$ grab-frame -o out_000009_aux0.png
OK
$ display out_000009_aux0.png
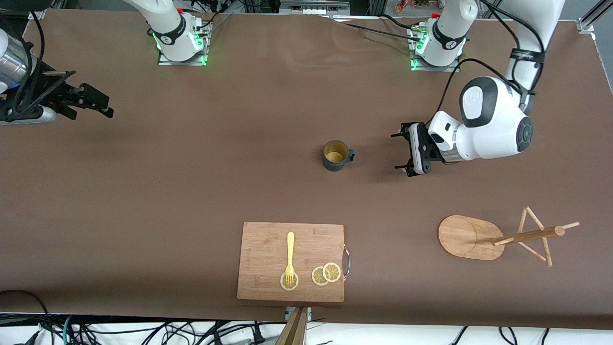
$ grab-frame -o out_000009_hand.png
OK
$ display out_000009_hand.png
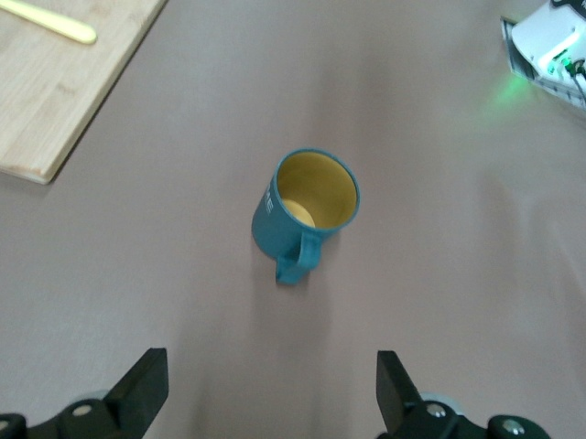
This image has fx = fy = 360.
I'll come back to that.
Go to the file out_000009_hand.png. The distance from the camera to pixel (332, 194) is three hundred fifty-four millimetres.
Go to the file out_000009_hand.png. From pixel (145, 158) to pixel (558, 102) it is eight hundred twenty-two millimetres.
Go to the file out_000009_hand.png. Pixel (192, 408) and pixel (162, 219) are one hundred seventy-two millimetres apart.
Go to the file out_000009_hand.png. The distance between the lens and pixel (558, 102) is seven hundred thirty-nine millimetres.
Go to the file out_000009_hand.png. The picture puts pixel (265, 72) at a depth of four hundred seventy-seven millimetres.
